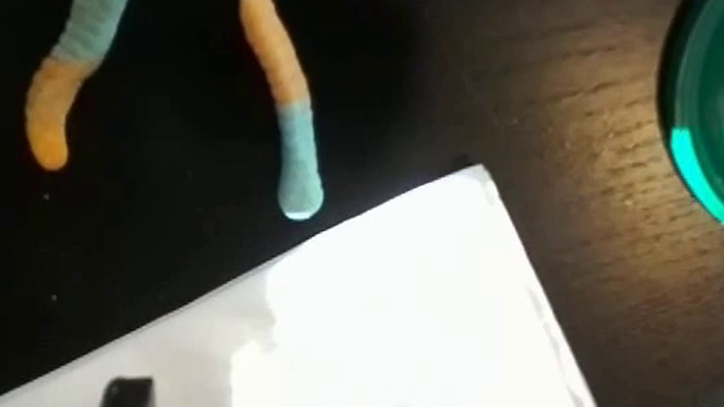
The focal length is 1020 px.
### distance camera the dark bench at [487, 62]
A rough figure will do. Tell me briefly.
Its depth is about 10 inches.

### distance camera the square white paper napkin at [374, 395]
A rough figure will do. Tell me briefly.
Its depth is about 11 inches.

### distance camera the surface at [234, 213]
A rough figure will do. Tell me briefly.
Its depth is about 10 inches.

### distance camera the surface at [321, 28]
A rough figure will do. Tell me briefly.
Its depth is about 10 inches.

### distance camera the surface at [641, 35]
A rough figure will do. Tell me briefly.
Its depth is about 10 inches.

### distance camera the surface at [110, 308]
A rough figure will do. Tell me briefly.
Its depth is about 10 inches.

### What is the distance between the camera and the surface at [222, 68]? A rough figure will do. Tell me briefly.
Its depth is about 10 inches.

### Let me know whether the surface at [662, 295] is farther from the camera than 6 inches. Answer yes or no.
yes

